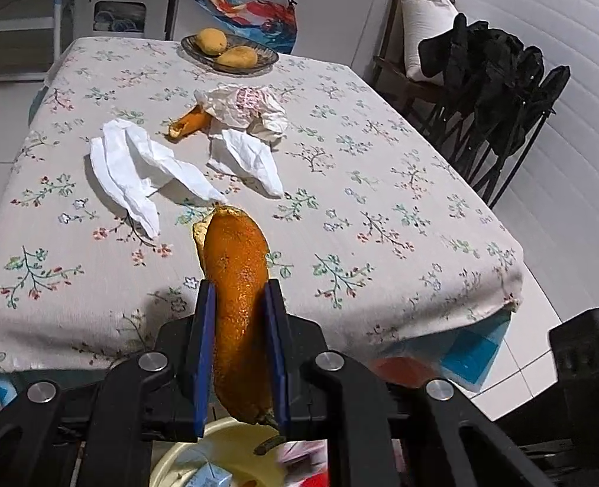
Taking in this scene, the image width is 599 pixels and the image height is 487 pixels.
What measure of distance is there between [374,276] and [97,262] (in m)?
0.190

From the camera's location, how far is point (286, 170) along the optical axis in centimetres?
33.5

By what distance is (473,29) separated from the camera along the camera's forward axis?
1.065m

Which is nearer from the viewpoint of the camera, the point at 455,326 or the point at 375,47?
the point at 455,326

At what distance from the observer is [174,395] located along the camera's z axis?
0.072 m

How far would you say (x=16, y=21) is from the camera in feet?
2.751

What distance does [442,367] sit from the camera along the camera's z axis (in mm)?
413

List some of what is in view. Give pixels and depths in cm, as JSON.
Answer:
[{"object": "orange peel", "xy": [238, 287], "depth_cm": 12.0}, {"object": "floral table", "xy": [384, 194], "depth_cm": 35.6}]

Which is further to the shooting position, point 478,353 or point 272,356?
point 478,353

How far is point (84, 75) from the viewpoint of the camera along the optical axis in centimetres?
34.7

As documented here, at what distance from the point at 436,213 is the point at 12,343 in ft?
1.228

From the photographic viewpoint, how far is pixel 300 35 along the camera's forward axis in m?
1.298

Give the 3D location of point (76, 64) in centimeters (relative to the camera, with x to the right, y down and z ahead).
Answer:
(-27.7, -22.4, 35.8)

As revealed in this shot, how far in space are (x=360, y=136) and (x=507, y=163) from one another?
979 millimetres

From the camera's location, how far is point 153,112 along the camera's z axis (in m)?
0.337

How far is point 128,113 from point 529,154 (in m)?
1.298

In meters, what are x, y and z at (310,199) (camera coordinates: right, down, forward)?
(0.010, -0.037, 0.313)

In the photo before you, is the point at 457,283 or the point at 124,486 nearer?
the point at 124,486
